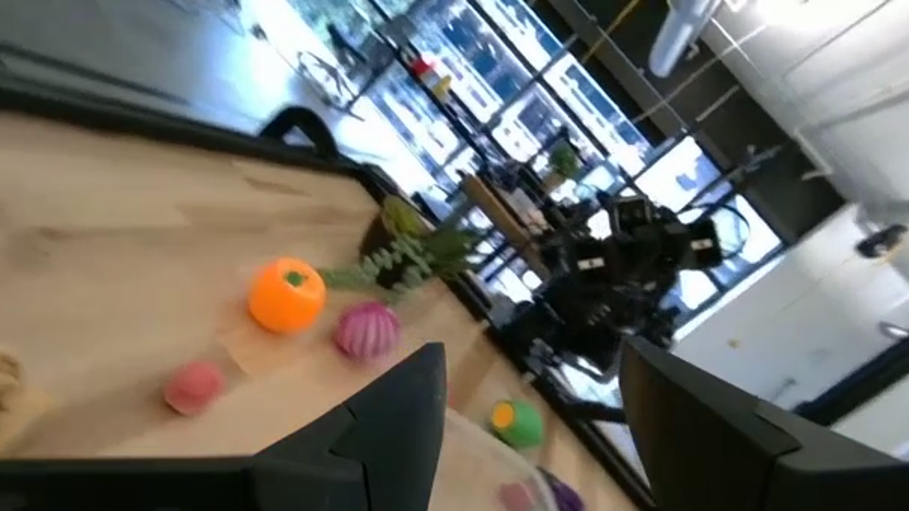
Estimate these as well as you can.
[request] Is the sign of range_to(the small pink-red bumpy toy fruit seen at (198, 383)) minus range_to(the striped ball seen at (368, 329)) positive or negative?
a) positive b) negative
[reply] b
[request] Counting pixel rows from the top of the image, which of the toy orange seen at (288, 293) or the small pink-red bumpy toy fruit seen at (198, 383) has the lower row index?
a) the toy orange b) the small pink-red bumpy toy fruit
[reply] a
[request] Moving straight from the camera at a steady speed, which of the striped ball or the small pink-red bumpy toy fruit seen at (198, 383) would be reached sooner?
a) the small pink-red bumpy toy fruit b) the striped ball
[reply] a
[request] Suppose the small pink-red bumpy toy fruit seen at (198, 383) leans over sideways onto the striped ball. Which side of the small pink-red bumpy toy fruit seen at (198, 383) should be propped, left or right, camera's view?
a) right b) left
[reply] a
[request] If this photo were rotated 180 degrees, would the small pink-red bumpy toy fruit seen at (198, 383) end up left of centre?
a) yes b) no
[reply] b
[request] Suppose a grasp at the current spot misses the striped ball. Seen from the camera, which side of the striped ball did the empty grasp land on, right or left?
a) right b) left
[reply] a
